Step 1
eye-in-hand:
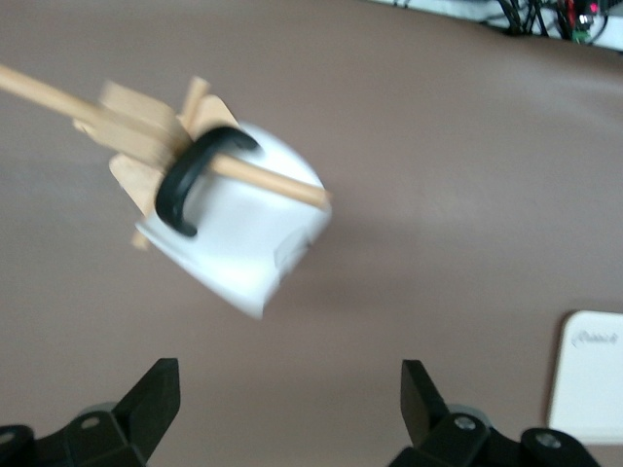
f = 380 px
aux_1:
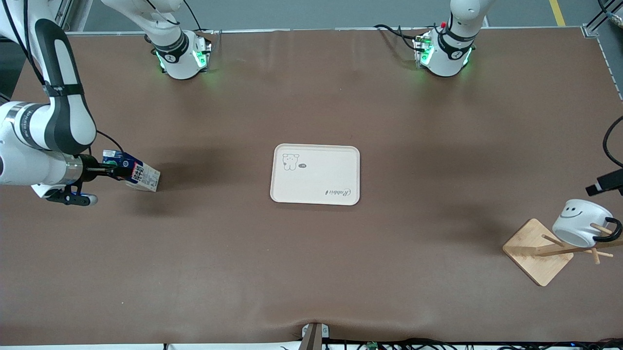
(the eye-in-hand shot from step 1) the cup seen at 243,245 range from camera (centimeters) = 21
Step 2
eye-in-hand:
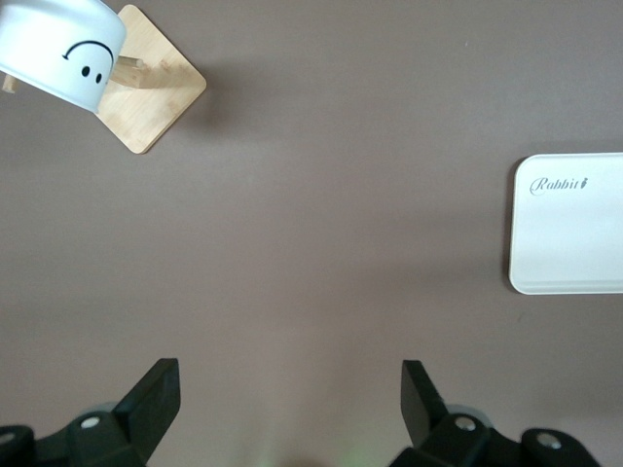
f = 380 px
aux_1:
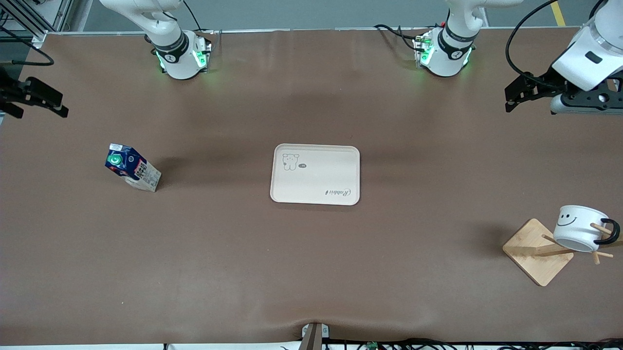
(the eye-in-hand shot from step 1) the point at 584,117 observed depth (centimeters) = 59
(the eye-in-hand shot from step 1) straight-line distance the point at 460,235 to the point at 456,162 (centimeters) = 11
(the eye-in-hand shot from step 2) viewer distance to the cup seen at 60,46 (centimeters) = 30
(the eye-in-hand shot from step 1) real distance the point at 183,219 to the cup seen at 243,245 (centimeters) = 4
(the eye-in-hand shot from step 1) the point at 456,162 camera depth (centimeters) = 55
